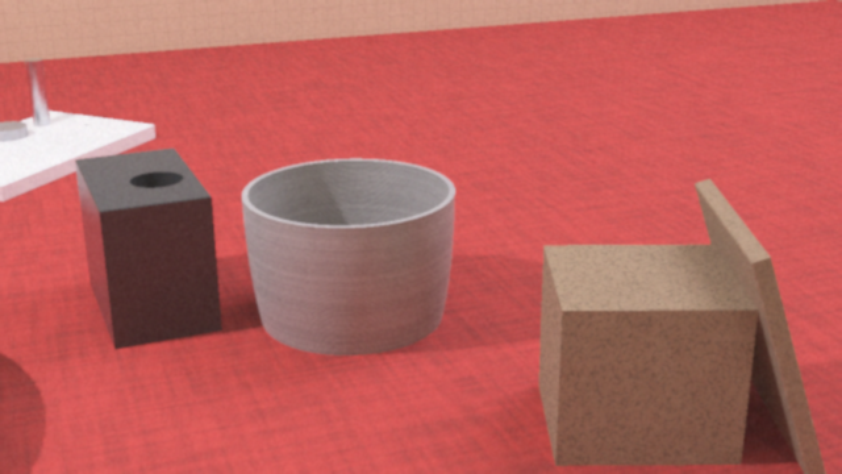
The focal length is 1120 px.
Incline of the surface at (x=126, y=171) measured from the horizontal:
1 deg
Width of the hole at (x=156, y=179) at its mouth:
26 mm
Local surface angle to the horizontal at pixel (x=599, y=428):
90 deg
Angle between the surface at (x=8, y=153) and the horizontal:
0 deg
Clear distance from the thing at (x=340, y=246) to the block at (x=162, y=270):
14 mm
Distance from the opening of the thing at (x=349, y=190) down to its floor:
63 mm
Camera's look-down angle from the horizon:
21 deg
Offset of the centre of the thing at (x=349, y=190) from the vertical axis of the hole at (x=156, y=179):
94 mm
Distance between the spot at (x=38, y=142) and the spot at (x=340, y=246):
408 mm
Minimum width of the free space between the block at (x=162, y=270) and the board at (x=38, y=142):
163 mm
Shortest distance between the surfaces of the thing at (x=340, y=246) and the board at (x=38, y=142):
246 mm
